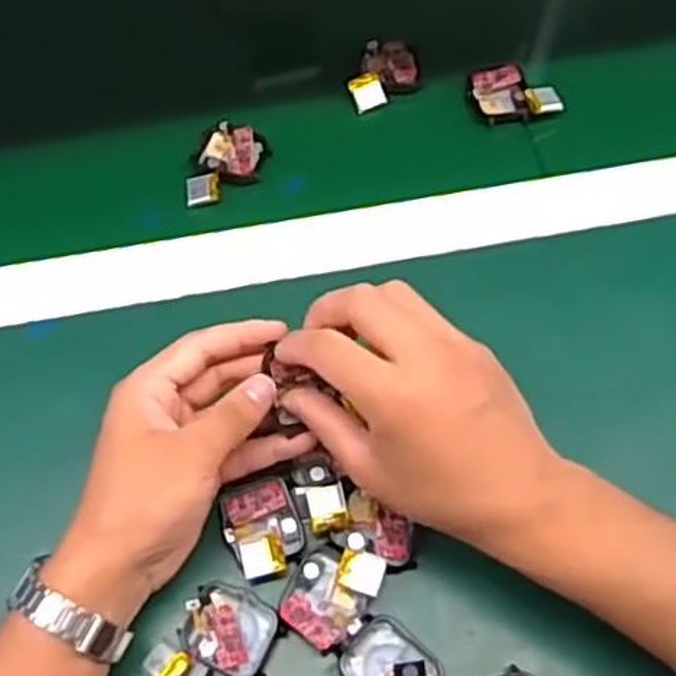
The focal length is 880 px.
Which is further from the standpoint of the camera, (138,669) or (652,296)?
(652,296)

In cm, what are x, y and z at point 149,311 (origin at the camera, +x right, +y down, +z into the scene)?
(-11.6, -1.6, 53.6)

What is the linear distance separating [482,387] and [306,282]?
0.599 ft

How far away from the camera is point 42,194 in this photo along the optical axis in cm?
81.3

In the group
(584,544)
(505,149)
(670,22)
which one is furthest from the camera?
(670,22)

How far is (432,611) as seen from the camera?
437 millimetres

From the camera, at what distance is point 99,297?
58.9 cm

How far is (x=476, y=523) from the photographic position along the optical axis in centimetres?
38.4

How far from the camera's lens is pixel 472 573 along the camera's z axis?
449 mm

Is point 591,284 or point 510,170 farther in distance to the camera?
point 510,170

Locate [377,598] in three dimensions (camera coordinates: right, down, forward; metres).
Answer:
(0.019, 0.128, 0.433)

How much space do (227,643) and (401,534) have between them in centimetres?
10.1

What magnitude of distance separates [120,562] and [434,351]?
6.52 inches

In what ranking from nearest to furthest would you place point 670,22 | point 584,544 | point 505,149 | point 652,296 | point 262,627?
point 584,544, point 262,627, point 652,296, point 505,149, point 670,22

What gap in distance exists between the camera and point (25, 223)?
2.631ft

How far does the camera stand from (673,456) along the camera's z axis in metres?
0.500

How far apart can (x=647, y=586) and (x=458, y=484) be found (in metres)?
0.091

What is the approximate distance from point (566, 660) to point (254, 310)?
256 millimetres

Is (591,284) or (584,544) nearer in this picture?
(584,544)

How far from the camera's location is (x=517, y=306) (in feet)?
1.705

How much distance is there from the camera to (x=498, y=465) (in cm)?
37.8

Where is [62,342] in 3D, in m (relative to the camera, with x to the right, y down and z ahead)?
(-0.166, 0.003, 0.520)

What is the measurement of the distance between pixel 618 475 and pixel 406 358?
19.3 cm
